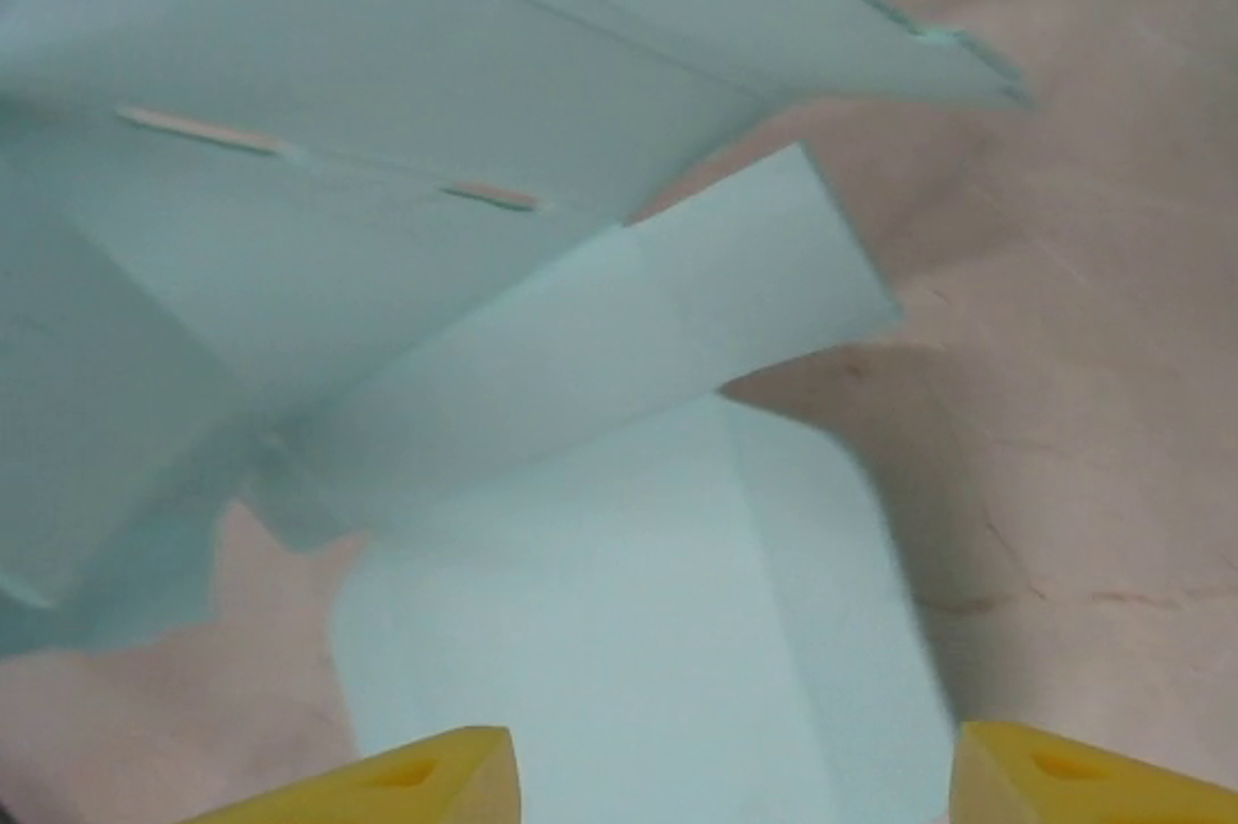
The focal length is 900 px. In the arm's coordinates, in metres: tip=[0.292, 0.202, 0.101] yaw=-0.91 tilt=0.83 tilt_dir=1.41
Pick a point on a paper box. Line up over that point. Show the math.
Paper box: at (640, 613)
Going straight down, the gripper lands at: (1024, 663)
Error right in the image: about -0.094 m
Error up in the image: about 0.006 m
Image right, in the arm's axes = (cos(yaw), sin(yaw)) = (cos(-0.91), sin(-0.91)) = (0.614, -0.790)
Image up, in the arm's axes = (-sin(yaw), cos(yaw)) = (0.790, 0.614)
Move = error right * image right + error up * image up = -0.094 * (0.614, -0.790) + 0.006 * (0.790, 0.614) = (-0.053, 0.078) m
Target = tip + move = (0.292, 0.202) + (-0.053, 0.078) = (0.239, 0.280) m
Distance to move = sqrt((-0.053)^2 + 0.078^2) = 0.094 m
Lined up already (within 0.02 m)? 0.094 >= 0.02, so no
